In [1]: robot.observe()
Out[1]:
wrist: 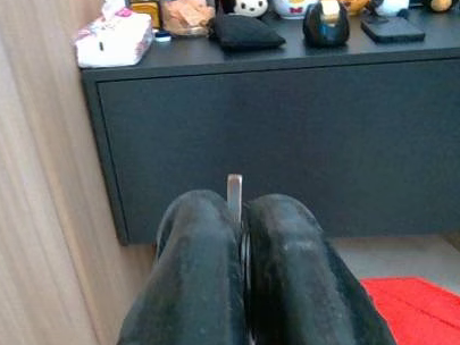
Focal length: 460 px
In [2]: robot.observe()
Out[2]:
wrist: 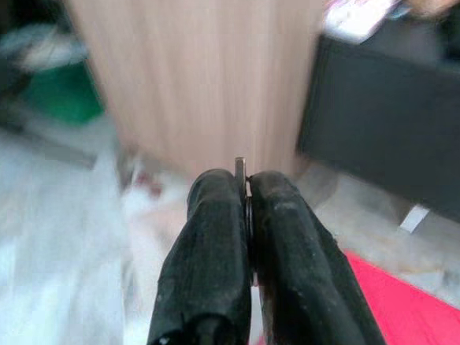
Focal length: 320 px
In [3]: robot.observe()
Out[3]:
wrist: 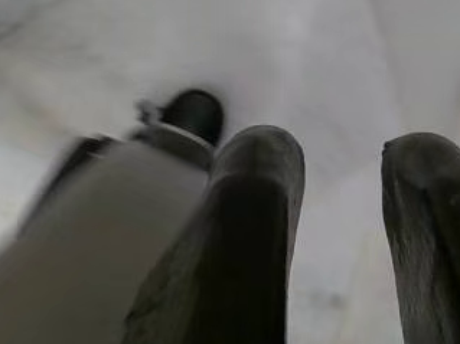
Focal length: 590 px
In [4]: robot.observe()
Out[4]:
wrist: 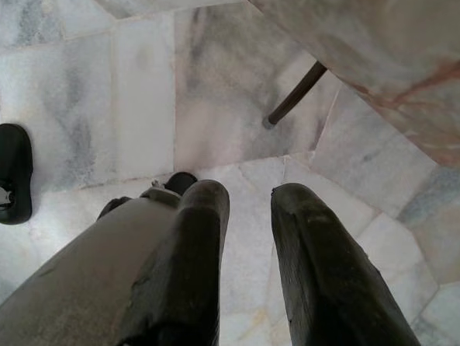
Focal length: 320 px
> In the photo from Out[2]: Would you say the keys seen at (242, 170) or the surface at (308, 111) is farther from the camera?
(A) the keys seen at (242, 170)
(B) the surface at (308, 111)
(B) the surface at (308, 111)
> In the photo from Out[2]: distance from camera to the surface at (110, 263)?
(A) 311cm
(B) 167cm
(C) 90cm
(C) 90cm
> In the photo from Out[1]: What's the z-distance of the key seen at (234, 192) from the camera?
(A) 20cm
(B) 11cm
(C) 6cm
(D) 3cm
(B) 11cm
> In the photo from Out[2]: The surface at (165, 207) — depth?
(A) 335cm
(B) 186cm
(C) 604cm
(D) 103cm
(D) 103cm
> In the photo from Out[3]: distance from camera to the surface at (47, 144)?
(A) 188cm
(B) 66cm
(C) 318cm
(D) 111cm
(B) 66cm
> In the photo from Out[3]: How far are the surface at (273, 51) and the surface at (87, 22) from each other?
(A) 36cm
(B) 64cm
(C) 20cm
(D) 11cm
(C) 20cm
